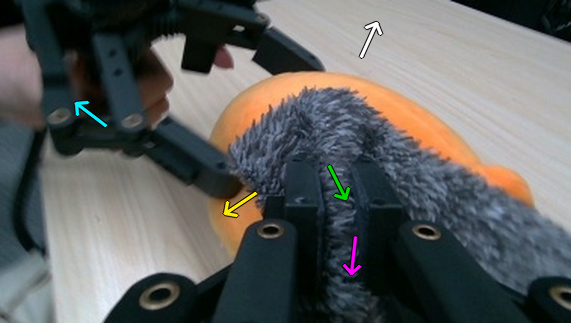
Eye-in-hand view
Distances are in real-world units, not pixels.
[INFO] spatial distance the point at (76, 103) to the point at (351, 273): 4.7 inches
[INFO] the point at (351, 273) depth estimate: 3.1 inches
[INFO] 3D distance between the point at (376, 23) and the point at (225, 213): 16.9 inches
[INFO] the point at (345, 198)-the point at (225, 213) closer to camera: The point at (345, 198)
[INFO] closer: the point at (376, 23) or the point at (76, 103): The point at (76, 103)
